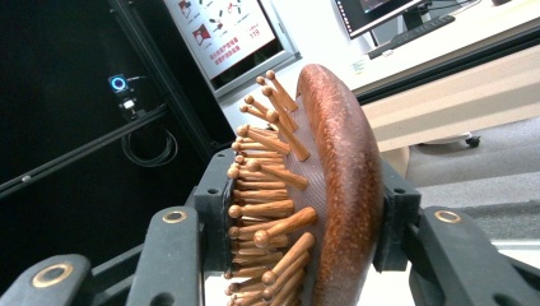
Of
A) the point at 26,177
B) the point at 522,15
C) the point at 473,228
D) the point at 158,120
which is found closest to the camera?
the point at 473,228

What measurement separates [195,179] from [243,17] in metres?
0.87

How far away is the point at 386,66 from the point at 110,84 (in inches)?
48.61

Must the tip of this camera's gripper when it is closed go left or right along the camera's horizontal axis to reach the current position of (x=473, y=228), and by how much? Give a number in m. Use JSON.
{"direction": "right", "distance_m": 0.040}

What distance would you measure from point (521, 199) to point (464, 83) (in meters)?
0.53

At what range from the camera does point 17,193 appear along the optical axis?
99.5 centimetres

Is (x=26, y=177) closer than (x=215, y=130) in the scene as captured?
Yes

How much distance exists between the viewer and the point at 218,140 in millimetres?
1498

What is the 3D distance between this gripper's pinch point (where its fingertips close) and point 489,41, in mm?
968

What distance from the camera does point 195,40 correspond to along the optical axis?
1.52 meters

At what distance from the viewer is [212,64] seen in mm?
1553

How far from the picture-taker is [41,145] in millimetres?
1079

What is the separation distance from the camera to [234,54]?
4.775 feet

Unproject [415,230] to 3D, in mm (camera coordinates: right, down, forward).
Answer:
(39, 21, 74)

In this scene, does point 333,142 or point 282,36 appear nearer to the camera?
point 333,142

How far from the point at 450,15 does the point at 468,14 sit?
0.362 ft

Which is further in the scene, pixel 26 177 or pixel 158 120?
pixel 158 120

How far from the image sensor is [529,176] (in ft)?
3.93

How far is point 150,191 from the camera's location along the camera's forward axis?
1.38 meters

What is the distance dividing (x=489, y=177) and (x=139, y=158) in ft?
5.55

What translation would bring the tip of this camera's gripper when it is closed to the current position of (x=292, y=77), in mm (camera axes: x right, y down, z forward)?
(106, -382, 1262)

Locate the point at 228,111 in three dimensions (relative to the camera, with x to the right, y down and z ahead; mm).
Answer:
(-246, -250, 1678)

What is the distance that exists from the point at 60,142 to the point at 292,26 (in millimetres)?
1118

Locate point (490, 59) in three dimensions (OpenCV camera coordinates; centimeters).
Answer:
(59.3, -25.0, 73.4)

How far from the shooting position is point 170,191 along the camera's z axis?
1.45 m

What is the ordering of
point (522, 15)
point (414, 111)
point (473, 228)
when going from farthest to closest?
point (414, 111)
point (522, 15)
point (473, 228)

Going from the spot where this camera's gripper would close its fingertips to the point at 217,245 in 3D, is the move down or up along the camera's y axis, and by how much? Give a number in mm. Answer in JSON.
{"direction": "down", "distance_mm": 20}
